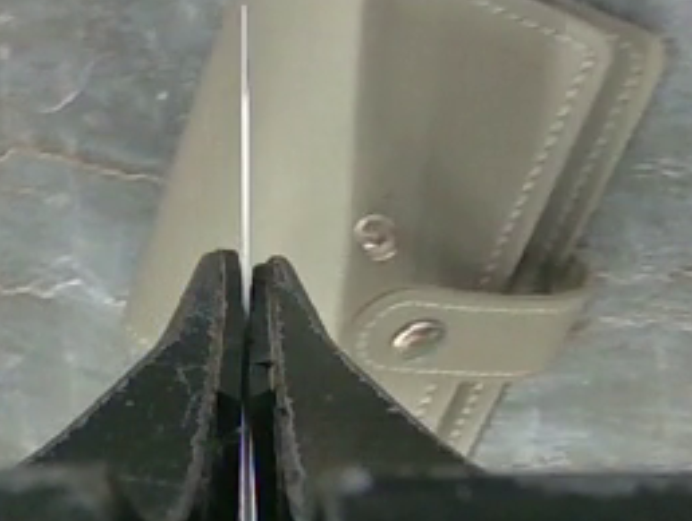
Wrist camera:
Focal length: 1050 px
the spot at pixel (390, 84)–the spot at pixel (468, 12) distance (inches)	0.8
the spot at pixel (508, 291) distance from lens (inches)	7.7
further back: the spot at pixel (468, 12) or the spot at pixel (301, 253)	spot at pixel (301, 253)
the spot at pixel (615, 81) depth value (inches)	7.3
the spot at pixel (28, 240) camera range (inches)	10.0
